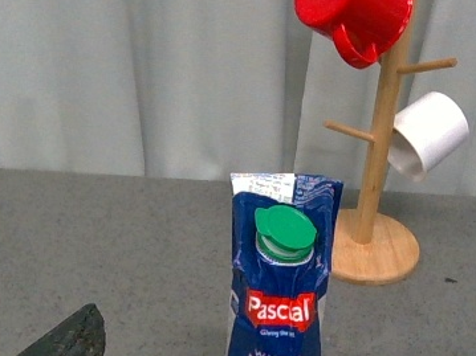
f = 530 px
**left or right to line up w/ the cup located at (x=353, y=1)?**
right

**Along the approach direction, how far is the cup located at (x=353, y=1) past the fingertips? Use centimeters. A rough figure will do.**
34

